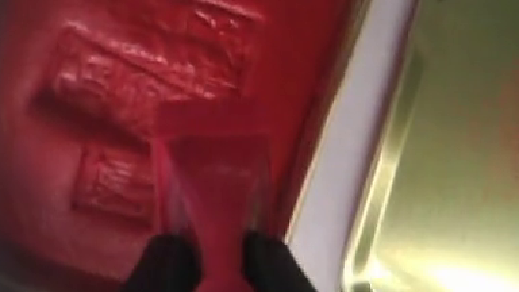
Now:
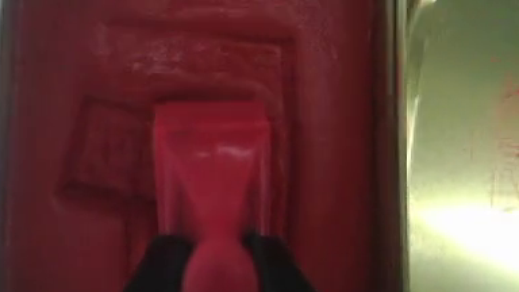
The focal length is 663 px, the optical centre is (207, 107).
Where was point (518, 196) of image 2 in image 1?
[517, 183]
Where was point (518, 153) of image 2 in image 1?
out of view
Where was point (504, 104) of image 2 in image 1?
[517, 81]
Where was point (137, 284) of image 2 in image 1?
on the gripper
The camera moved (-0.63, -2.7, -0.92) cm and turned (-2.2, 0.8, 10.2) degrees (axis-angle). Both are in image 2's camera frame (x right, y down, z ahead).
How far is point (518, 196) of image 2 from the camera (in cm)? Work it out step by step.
In image 1: (517, 183)
Lens distortion: small
Corrected for the turn = (517, 183) rotated by (2.2, -0.8, -10.2) degrees = (511, 102)
Parallax in y = 102 - 196 = -94 px
Pixels from centre = 102 - 107 = -5 px
Depth = (focal length * move down - pixels from centre * move ahead) / parallax = (663 * (-2.7) - (-5) * (-0.92)) / (-94) = (-1790.1 - 4.6) / (-94) = -1794.7 / (-94) = 19.1 cm
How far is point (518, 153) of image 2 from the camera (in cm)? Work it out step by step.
In image 1: out of view, so can't triangulate
Depth ≈ 19.2 cm
